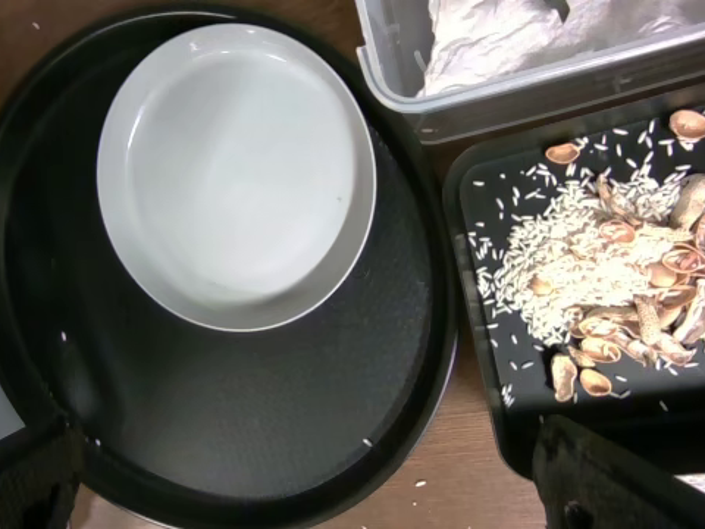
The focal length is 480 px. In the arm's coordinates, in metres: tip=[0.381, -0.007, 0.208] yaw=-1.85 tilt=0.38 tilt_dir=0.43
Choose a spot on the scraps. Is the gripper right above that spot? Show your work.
Scraps: pixel (619, 279)
Where the gripper would land: (394, 272)
Gap right in the picture ≈ 0.123 m
Gap up in the picture ≈ 0.003 m
Picture right, in the arm's axes = (cos(yaw), sin(yaw)) = (cos(-1.85), sin(-1.85)) = (-0.276, -0.961)
Picture up, in the arm's axes = (-sin(yaw), cos(yaw)) = (0.961, -0.276)
Move = gap right · picture right + gap up · picture up = 0.123 · (-0.276, -0.961) + 0.003 · (0.961, -0.276) = (-0.031, -0.119) m
Goal = tip + move = (0.381, -0.007) + (-0.031, -0.119) = (0.350, -0.126) m
Length of the move = √((-0.031)² + (-0.119)²) = 0.123 m
Lined up (within 0.02 m)? 0.123 ≥ 0.02, so no
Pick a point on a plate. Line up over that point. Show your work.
Plate: pixel (235, 168)
Where the gripper would land: (394, 272)
Gap right in the picture ≈ -0.105 m
Gap up in the picture ≈ 0.066 m
Picture right, in the arm's axes = (cos(yaw), sin(yaw)) = (cos(-1.85), sin(-1.85)) = (-0.276, -0.961)
Picture up, in the arm's axes = (-sin(yaw), cos(yaw)) = (0.961, -0.276)
Move = gap right · picture right + gap up · picture up = -0.105 · (-0.276, -0.961) + 0.066 · (0.961, -0.276) = (0.092, 0.083) m
Goal = tip + move = (0.381, -0.007) + (0.092, 0.083) = (0.473, 0.076) m
Length of the move = √(0.092² + 0.083²) = 0.124 m
Already lined up (within 0.02 m)? 0.124 ≥ 0.02, so no
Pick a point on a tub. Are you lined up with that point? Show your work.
Tub: pixel (545, 81)
Where the gripper would land: (394, 272)
Gap right in the picture ≈ 0.076 m
Gap up in the picture ≈ 0.107 m
Picture right, in the arm's axes = (cos(yaw), sin(yaw)) = (cos(-1.85), sin(-1.85)) = (-0.276, -0.961)
Picture up, in the arm's axes = (-sin(yaw), cos(yaw)) = (0.961, -0.276)
Move = gap right · picture right + gap up · picture up = 0.076 · (-0.276, -0.961) + 0.107 · (0.961, -0.276) = (0.082, -0.103) m
Goal = tip + move = (0.381, -0.007) + (0.082, -0.103) = (0.463, -0.110) m
Length of the move = √(0.082² + (-0.103)²) = 0.132 m
Lined up (within 0.02 m)? 0.132 ≥ 0.02, so no
